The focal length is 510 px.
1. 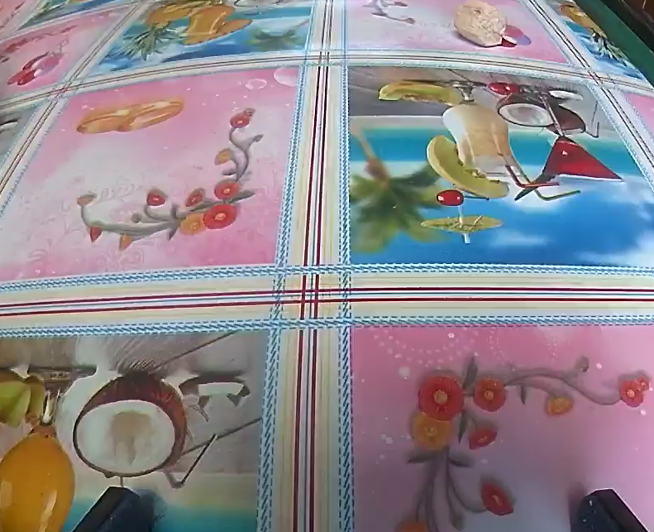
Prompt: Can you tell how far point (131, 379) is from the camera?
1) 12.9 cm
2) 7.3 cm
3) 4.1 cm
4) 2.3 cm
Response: 1

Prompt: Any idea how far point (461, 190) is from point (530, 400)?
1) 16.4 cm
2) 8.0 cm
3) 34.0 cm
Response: 2

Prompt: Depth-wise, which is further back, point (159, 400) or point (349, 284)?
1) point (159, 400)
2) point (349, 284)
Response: 2

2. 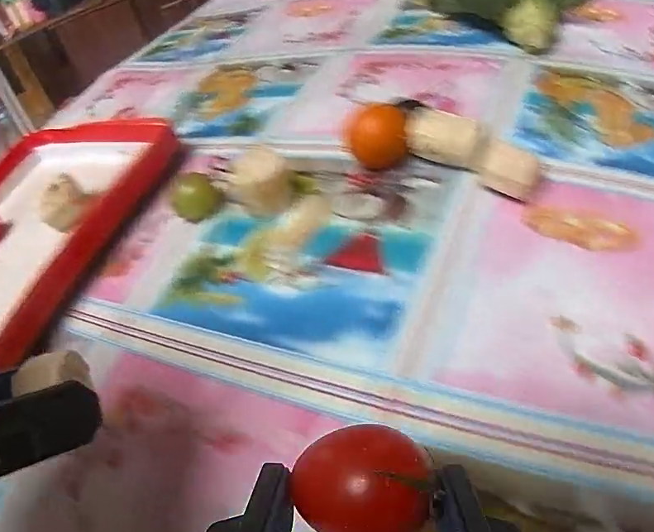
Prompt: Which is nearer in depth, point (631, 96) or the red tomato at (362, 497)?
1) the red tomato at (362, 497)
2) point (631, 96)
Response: 1

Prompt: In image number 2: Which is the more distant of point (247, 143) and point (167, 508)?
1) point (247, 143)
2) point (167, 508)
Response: 1

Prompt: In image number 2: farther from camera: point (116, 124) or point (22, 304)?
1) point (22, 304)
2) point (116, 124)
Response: 2

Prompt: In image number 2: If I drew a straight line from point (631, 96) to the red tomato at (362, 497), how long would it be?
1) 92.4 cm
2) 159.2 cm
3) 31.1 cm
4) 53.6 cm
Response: 3

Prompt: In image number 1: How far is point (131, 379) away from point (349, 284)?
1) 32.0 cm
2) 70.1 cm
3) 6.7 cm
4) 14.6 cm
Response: 3

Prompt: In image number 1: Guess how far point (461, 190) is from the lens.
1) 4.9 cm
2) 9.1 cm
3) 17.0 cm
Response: 3

